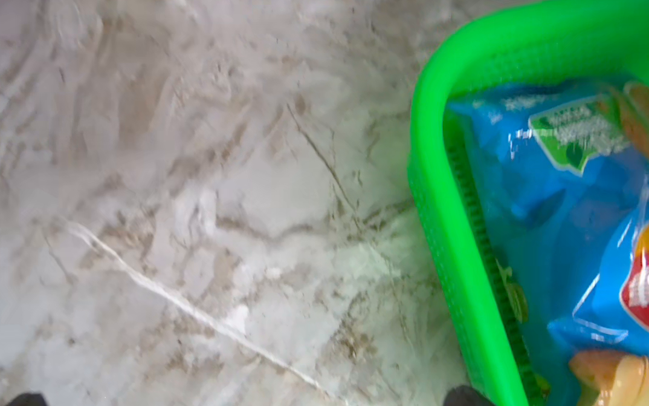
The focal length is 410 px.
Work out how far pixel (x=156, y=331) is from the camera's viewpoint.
0.260 m
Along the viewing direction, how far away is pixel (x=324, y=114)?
0.307 m
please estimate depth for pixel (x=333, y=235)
0.297 m
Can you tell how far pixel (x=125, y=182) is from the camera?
0.265 m
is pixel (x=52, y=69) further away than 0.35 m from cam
No
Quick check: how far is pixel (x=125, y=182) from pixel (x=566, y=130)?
0.268 m
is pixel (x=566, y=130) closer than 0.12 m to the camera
No
